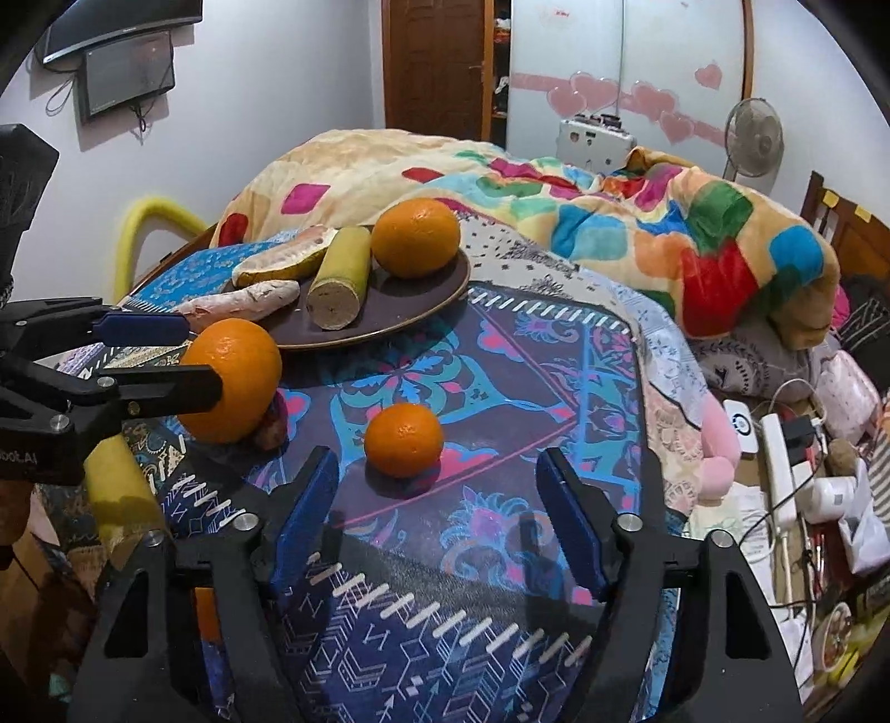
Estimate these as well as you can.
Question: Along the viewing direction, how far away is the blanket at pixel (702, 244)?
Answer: 423mm

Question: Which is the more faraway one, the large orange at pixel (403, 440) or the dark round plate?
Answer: the dark round plate

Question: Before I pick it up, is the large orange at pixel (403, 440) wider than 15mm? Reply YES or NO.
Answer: YES

